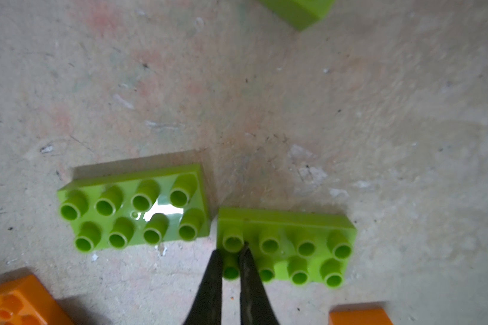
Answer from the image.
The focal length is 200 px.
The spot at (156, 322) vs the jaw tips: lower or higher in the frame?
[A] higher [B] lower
B
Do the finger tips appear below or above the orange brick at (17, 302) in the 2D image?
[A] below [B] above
B
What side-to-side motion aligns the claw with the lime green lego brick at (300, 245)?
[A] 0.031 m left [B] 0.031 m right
B
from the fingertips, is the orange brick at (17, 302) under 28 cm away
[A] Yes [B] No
A
